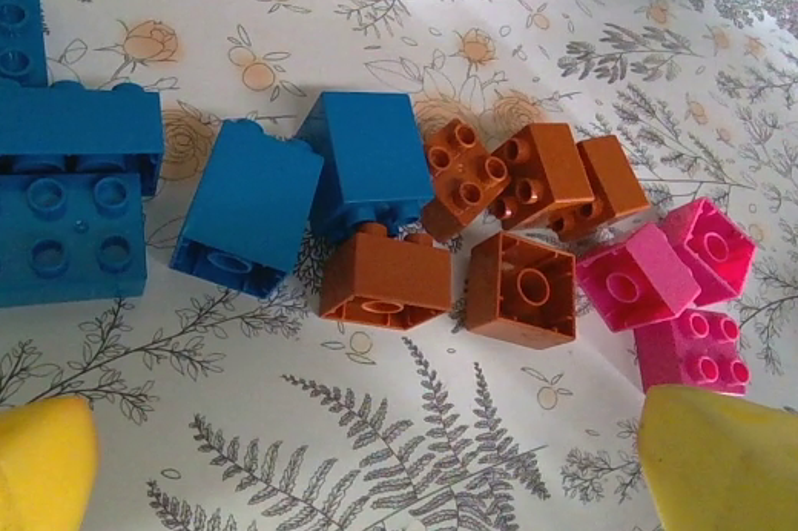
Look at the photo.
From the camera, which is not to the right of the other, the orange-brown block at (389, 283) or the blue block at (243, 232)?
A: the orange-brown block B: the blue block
B
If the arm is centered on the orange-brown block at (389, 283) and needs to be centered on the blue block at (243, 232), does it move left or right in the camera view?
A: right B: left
B
